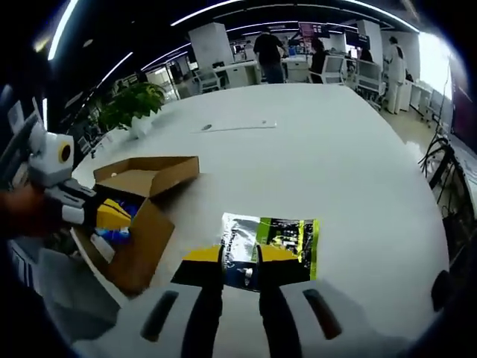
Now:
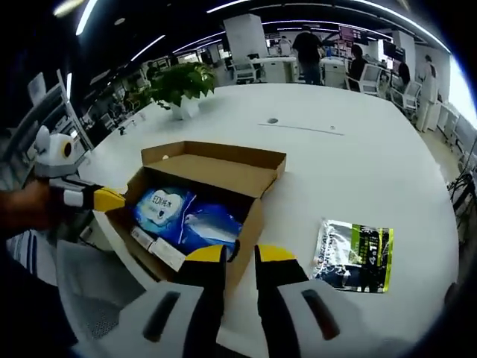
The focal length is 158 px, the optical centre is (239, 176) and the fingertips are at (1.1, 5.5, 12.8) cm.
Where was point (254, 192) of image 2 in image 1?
[149, 193]
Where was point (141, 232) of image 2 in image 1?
[96, 236]
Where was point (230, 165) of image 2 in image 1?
[148, 174]
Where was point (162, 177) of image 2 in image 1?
[109, 191]
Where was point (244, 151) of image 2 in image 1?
[167, 160]
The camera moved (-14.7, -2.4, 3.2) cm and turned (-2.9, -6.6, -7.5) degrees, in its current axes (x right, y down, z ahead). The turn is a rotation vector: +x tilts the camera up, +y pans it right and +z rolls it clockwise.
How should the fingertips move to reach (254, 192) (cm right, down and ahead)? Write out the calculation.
Match in image 1: (149, 193)
Lens distortion: too large to triangulate
Depth by eye ≈ 21.7 cm
Right of the camera = (x − centre x) × depth ÷ focal length = (254 − 239) × 21.7 ÷ 158 = 2.1 cm
Down from the camera = (y − centre y) × depth ÷ focal length = (192 − 176) × 21.7 ÷ 158 = 2.2 cm
Offset = (right, down, depth) − fingertips = (2.1, 2.2, 21.7) − (1.1, 5.5, 12.8) = (1.0, -3.3, 8.9) cm
Between the fingers? no
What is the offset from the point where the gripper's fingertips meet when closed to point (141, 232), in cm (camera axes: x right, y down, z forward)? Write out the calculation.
Match in image 1: (96, 236)
Lens distortion: too large to triangulate
Depth by eye ≈ 26.8 cm
Right of the camera ≈ -20.2 cm
Down from the camera ≈ 11.6 cm
Offset = (right, down, depth) − fingertips = (-20.2, 11.6, 26.8) − (1.1, 5.5, 12.8) = (-21.3, 6.1, 14.0) cm
Between the fingers? no
